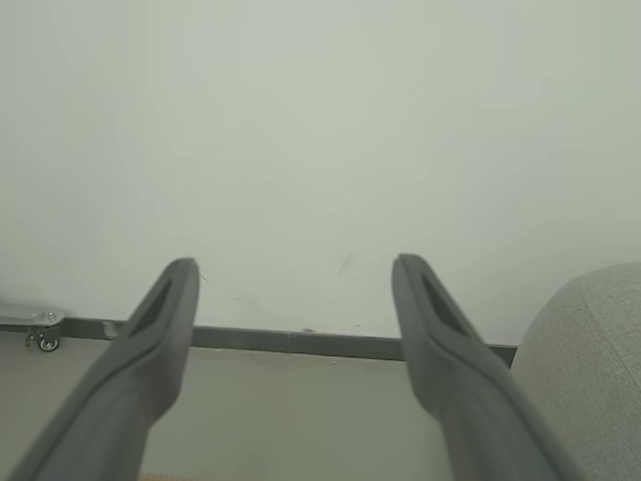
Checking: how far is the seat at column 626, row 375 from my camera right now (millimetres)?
The camera is 400 mm from the seat at column 626, row 375.
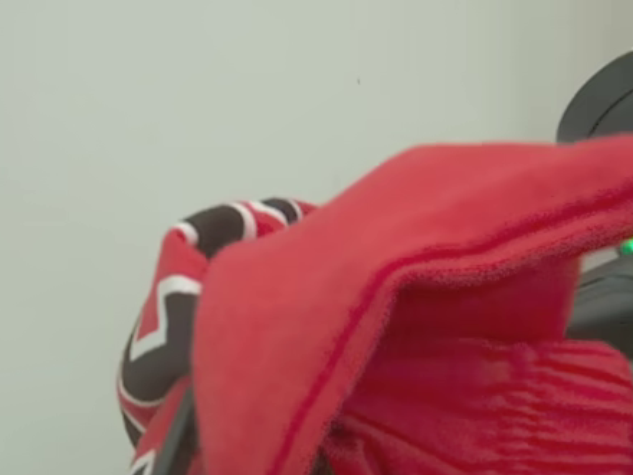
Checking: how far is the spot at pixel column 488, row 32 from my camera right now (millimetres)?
The camera is 1287 mm from the spot at pixel column 488, row 32.
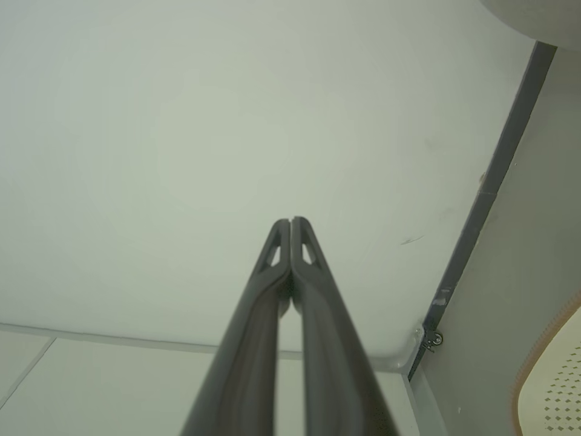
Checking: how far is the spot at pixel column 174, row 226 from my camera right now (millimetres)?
The camera is 832 mm from the spot at pixel column 174, row 226.
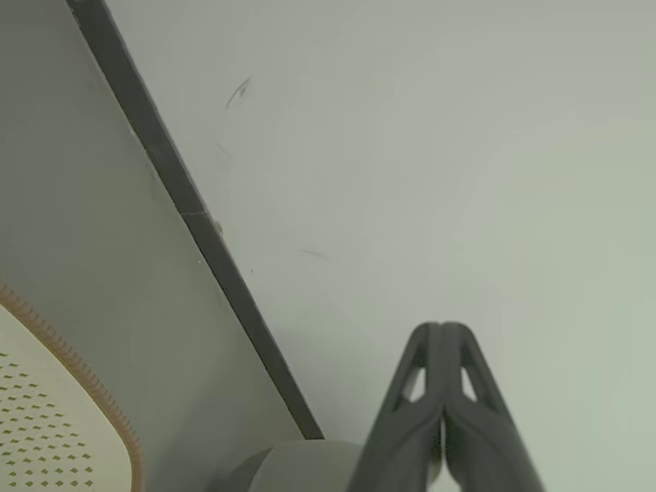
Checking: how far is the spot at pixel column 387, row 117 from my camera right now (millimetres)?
The camera is 483 mm from the spot at pixel column 387, row 117.
